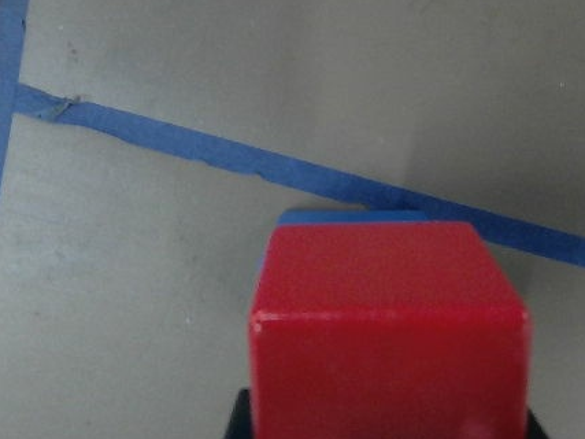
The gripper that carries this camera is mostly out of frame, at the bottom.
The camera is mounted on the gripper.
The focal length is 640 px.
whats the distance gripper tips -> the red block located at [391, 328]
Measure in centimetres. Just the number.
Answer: 5.1
